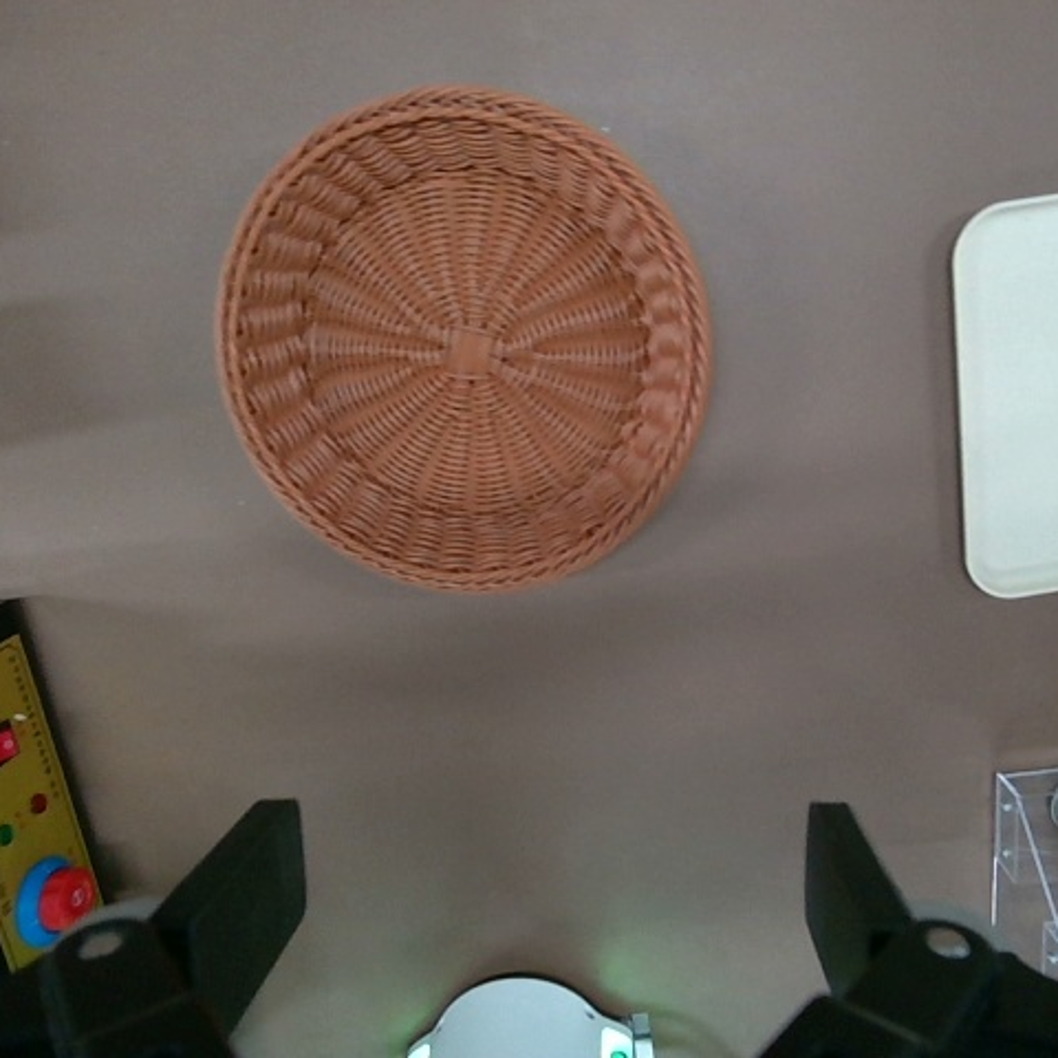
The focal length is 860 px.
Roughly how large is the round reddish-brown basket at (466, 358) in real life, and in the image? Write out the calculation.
Actual span ≈ 28.9 cm
Opposite edges: (284, 160), (643, 518)
Apparent span = √((643 − 284)² + (518 − 160)²) = 507 px
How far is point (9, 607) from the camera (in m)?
0.588
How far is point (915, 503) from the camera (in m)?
0.595
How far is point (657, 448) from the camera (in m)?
0.534
